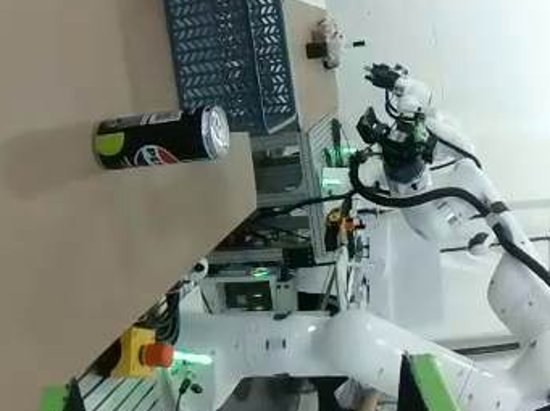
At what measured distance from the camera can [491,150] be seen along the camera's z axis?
3901 millimetres

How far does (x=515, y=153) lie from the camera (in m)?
3.84

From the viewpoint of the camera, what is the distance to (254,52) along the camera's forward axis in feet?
2.61

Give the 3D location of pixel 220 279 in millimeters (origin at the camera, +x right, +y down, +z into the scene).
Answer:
(-300, 410, 3186)

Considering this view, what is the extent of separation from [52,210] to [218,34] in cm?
39.3

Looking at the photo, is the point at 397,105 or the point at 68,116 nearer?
the point at 68,116

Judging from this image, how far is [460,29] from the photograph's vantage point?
12.394 ft

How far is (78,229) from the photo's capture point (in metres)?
0.57

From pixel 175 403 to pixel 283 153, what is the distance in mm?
2117

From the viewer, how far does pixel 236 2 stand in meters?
0.78

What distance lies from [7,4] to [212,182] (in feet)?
1.70

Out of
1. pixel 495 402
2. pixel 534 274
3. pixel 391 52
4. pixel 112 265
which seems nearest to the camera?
pixel 112 265

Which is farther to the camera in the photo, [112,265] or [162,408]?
[162,408]

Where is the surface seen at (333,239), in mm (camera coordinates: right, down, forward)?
(309, 178, 3073)

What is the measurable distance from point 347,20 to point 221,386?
11.466ft

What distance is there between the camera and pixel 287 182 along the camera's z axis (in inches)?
118.94

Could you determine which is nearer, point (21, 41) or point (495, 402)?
point (21, 41)

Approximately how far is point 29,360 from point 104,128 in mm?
265

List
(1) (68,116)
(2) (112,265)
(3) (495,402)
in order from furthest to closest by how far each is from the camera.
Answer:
(3) (495,402) > (2) (112,265) > (1) (68,116)

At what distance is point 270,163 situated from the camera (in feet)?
10.04

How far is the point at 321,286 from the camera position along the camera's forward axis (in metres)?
3.29

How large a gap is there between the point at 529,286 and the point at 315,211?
6.292 ft

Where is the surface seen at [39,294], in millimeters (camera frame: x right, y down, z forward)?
(-214, 81, 498)
